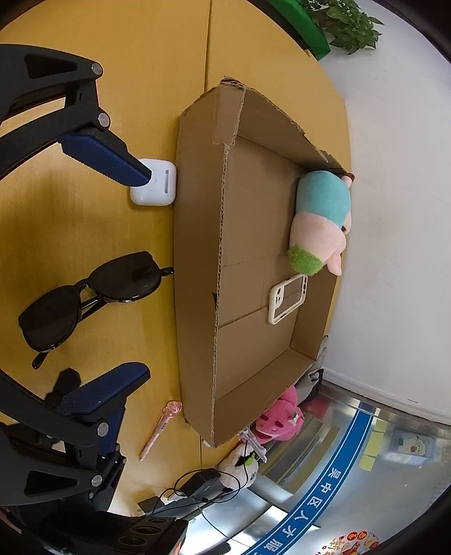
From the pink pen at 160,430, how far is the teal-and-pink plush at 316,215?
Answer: 0.411 metres
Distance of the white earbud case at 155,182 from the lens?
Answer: 0.164 metres
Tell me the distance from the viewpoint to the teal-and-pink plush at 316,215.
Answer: 0.294 metres
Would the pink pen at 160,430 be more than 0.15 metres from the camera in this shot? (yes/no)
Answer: yes
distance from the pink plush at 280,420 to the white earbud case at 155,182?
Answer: 0.618 metres
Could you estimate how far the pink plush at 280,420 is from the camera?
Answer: 0.465 metres
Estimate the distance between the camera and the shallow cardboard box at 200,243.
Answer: 0.164 metres
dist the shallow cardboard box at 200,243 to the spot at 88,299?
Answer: 0.111 metres
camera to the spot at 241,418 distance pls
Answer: 0.298 metres
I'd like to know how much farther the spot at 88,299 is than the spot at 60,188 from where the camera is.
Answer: 0.039 metres
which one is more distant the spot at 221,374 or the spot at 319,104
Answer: the spot at 319,104
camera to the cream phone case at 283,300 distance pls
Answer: 0.398 metres
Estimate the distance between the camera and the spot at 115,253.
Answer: 0.174 metres
